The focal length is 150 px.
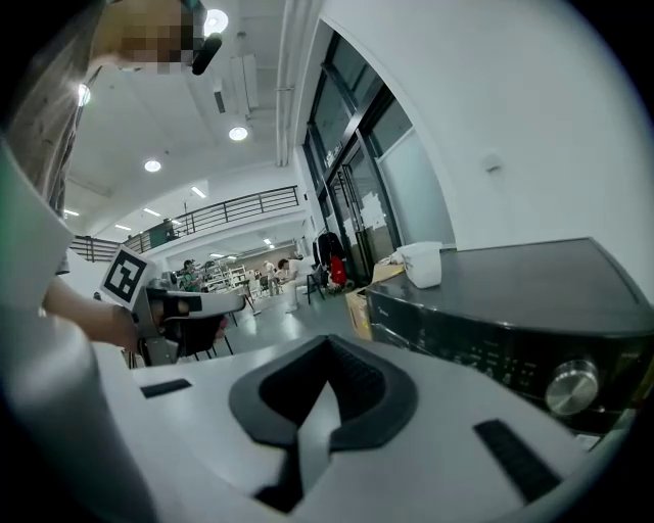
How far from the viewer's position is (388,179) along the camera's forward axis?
171.4cm

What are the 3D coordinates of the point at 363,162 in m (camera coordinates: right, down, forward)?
(0.530, -1.424, 2.032)

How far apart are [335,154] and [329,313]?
108.81 inches

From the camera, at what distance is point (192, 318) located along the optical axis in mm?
145

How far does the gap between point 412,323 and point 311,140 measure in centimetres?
494.6

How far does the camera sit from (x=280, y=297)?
452.6 cm

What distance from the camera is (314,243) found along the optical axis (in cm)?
375.7

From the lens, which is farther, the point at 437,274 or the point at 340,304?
the point at 340,304

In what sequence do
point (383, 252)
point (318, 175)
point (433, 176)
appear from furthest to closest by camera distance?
point (318, 175)
point (383, 252)
point (433, 176)

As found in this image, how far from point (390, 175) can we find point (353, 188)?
923mm

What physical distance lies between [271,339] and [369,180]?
2.69 metres

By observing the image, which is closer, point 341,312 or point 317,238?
point 341,312

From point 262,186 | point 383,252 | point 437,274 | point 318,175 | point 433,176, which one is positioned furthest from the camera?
point 262,186

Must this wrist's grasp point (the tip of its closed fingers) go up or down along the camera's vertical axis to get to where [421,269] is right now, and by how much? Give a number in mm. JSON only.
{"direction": "up", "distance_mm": 30}

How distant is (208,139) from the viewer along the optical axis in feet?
10.54

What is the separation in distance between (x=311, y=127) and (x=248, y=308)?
17.329 feet

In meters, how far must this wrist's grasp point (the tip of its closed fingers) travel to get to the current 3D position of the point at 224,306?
0.14

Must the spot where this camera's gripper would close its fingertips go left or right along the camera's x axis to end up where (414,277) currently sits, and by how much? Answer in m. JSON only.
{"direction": "right", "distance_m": 0.211}

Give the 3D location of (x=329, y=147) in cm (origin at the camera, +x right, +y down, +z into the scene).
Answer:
(4.6, -249.4, 300.1)

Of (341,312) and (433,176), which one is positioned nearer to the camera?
(433,176)

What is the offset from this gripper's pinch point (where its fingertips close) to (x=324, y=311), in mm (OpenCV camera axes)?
(-47, 864, 2499)

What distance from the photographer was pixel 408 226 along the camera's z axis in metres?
1.66

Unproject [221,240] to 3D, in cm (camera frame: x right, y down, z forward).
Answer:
(-347.2, -59.6, 442.1)

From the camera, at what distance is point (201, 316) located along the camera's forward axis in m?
0.15

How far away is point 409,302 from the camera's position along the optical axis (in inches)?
11.05

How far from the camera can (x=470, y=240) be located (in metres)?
0.76

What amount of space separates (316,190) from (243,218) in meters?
2.47
